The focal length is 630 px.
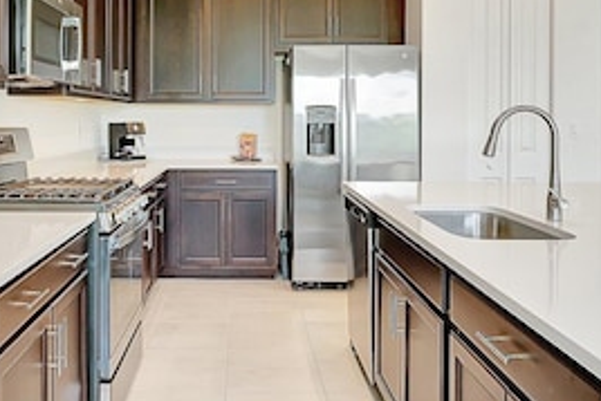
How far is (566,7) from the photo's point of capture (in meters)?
4.35

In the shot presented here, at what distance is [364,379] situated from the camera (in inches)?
121

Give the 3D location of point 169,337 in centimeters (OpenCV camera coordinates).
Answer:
(-74, 74, 351)

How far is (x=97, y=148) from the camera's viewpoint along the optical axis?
15.6 ft

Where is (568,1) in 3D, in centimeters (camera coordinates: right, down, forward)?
(179, -137, 434)

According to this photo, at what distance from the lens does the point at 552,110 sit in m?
4.47

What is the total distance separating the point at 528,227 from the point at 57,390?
164 cm

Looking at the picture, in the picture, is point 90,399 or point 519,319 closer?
point 519,319

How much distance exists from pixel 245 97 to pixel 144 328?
6.54 feet

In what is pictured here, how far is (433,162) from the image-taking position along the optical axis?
4455 millimetres

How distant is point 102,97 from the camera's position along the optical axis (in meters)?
3.83

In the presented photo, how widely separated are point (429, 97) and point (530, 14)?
0.89m

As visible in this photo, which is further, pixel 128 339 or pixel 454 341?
pixel 128 339

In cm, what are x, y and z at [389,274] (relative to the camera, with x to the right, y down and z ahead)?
(32, 26, 246)

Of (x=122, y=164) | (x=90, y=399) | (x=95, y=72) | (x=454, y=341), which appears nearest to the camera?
(x=454, y=341)

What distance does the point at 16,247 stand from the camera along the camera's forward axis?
5.59 feet

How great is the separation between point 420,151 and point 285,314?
1452 mm

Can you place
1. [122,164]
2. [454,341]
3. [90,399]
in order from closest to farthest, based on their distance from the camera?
[454,341] < [90,399] < [122,164]

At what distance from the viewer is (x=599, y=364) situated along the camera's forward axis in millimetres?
1003

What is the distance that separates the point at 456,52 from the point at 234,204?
1.91 metres

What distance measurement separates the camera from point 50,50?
2.48 meters

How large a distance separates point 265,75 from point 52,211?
2734mm

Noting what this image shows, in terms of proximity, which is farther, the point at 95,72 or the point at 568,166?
the point at 568,166
